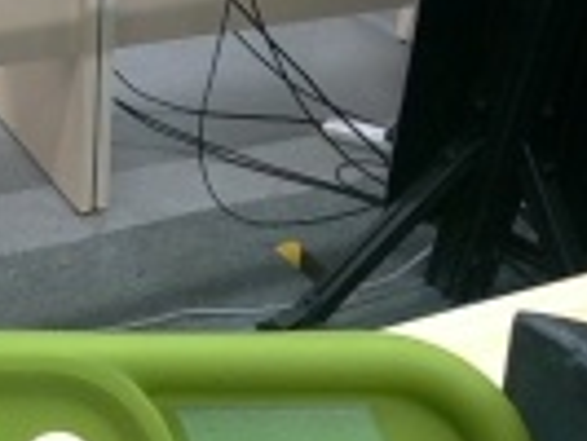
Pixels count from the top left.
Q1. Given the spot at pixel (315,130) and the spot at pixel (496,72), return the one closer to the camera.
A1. spot at pixel (496,72)

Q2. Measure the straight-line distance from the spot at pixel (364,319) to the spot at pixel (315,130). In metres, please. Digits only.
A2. 0.68

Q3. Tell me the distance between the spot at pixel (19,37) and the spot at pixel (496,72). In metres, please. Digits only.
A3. 0.74

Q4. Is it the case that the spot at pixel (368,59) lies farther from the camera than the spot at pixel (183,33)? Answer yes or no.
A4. yes

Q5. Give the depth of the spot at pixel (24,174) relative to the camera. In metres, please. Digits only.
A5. 1.90

